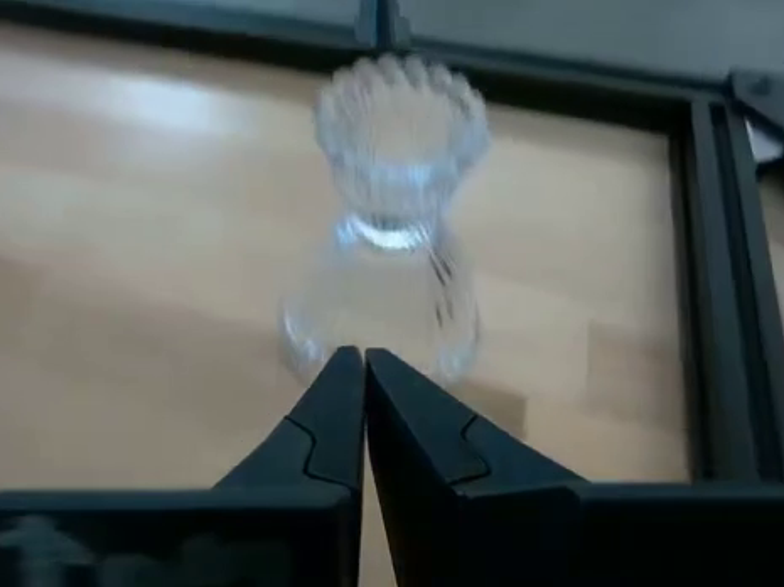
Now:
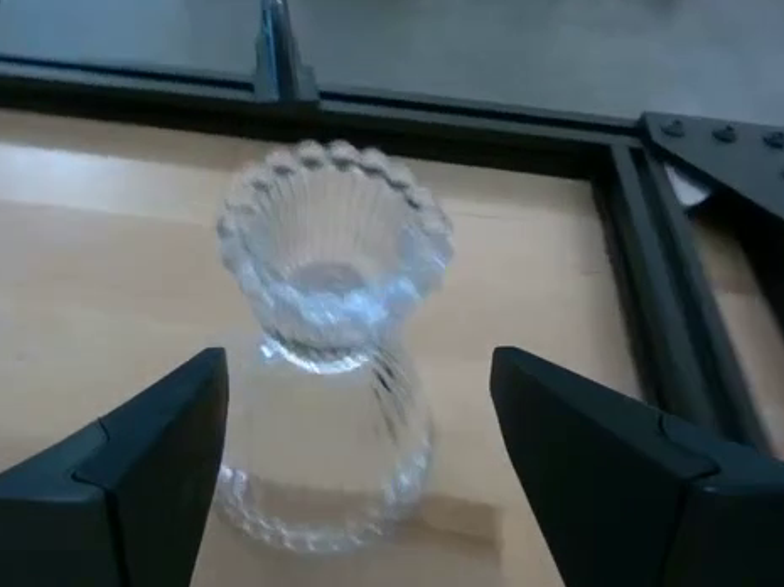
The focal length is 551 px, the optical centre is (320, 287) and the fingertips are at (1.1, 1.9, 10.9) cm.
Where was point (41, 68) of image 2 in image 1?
[168, 9]
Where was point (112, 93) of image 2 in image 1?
[230, 35]
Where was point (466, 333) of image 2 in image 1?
[525, 263]
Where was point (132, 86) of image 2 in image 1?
[247, 29]
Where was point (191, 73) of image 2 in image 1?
[301, 18]
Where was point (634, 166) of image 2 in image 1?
[711, 121]
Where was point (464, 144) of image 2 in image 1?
[546, 93]
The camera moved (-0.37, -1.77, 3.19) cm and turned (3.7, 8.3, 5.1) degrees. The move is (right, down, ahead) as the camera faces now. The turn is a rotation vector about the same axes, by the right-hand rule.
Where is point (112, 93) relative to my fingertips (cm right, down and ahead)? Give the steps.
In image 1: (230, 35)
Lens distortion: small, but there's too little parallax to triangulate reliably
Depth ≈ 23.6 cm
Right of the camera = (x - centre x) × depth / focal length = (112 - 320) × 23.6 / 551 = -8.9 cm
Down from the camera = (y - centre y) × depth / focal length = (93 - 287) × 23.6 / 551 = -8.3 cm
From the fingertips = (right, down, depth) - fingertips = (-8.9, -8.3, 23.6) - (1.1, 1.9, 10.9) = (-10.0, -10.2, 12.7) cm
If I closed now, would that point be between the fingertips? no
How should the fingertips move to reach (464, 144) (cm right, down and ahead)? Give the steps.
In image 1: (546, 93)
Lens distortion: small
Corrected for the turn = (546, 93) rotated by (-3.7, -8.3, -5.1) degrees = (439, 125)
Disparity in x = 439 - 464 = -25 px
Pixels from centre = 439 - 320 = 119 px
Depth = (focal length × move right - pixels from centre × move ahead) / disparity = (551 × (-0.37) - 119 × 3.19) / (-25) = (-203.87 - 379.61) / (-25) = -583.48 / (-25) = 23.3 cm
Right of the camera = (x - centre x) × depth / focal length = (464 - 320) × 23.3 / 551 = 6.1 cm
Down from the camera = (y - centre y) × depth / focal length = (144 - 287) × 23.3 / 551 = -6.0 cm
From the fingertips = (right, down, depth) - fingertips = (6.1, -6.0, 23.3) - (1.1, 1.9, 10.9) = (5.0, -7.9, 12.4) cm
If I closed now, would that point be between the fingertips? no
